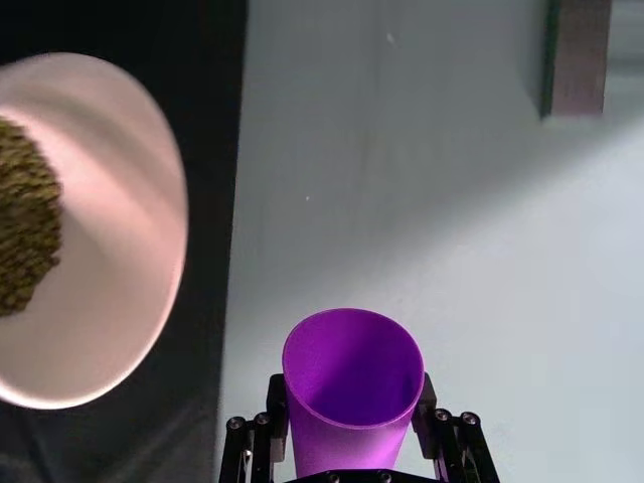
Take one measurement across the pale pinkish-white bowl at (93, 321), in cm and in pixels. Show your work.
True size ≈ 13.1 cm
Opposite edges: (93, 58), (93, 398)
Apparent size = 398 - 58 = 340 px
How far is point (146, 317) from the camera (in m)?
0.202
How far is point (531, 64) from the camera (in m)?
0.728
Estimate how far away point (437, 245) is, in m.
0.756
